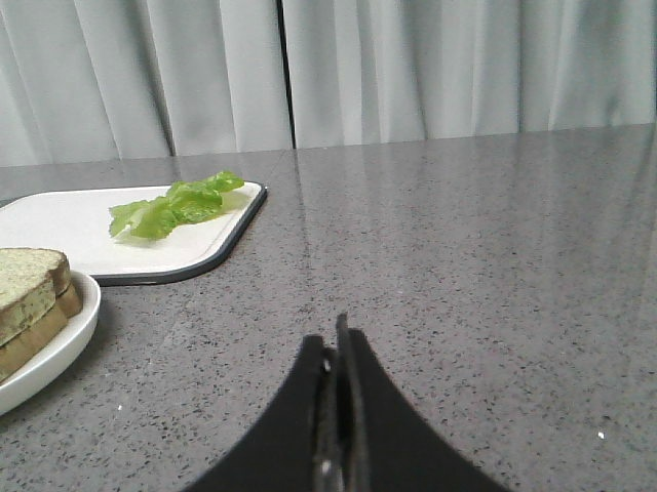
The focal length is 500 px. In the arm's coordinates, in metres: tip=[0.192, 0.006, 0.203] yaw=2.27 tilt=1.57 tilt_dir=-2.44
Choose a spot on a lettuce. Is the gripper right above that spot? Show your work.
Lettuce: at (192, 202)
Where the gripper would land: below the picture
Error right in the picture: about -0.144 m
Error up in the picture: about 0.376 m
Picture right, in the arm's axes = (cos(yaw), sin(yaw)) = (cos(2.27), sin(2.27)) = (-0.644, 0.765)
Picture up, in the arm's axes = (-sin(yaw), cos(yaw)) = (-0.765, -0.644)
Move = error right * picture right + error up * picture up = -0.144 * (-0.644, 0.765) + 0.376 * (-0.765, -0.644) = (-0.195, -0.352) m
Target = tip + move = (0.192, 0.006) + (-0.195, -0.352) = (-0.003, -0.346) m
Distance to move = sqrt((-0.195)^2 + (-0.352)^2) = 0.402 m
Lined up (within 0.02 m)? 0.402 >= 0.02, so no
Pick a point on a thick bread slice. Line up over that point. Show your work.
Thick bread slice: at (24, 345)
Where the gripper would land: below the picture
Error right in the picture: about -0.189 m
Error up in the picture: about 0.155 m
Picture right, in the arm's axes = (cos(yaw), sin(yaw)) = (cos(2.27), sin(2.27)) = (-0.644, 0.765)
Picture up, in the arm's axes = (-sin(yaw), cos(yaw)) = (-0.765, -0.644)
Move = error right * picture right + error up * picture up = -0.189 * (-0.644, 0.765) + 0.155 * (-0.765, -0.644) = (0.003, -0.244) m
Target = tip + move = (0.192, 0.006) + (0.003, -0.244) = (0.195, -0.238) m
Distance to move = sqrt(0.003^2 + (-0.244)^2) = 0.244 m
Lined up already (within 0.02 m)? 0.244 >= 0.02, so no
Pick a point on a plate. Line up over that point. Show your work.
Plate: at (65, 347)
Where the gripper would land: below the picture
Error right in the picture: about -0.154 m
Error up in the picture: about 0.137 m
Picture right, in the arm's axes = (cos(yaw), sin(yaw)) = (cos(2.27), sin(2.27)) = (-0.644, 0.765)
Picture up, in the arm's axes = (-sin(yaw), cos(yaw)) = (-0.765, -0.644)
Move = error right * picture right + error up * picture up = -0.154 * (-0.644, 0.765) + 0.137 * (-0.765, -0.644) = (-0.006, -0.206) m
Target = tip + move = (0.192, 0.006) + (-0.006, -0.206) = (0.186, -0.200) m
Distance to move = sqrt((-0.006)^2 + (-0.206)^2) = 0.206 m
Lined up already (within 0.02 m)? 0.206 >= 0.02, so no
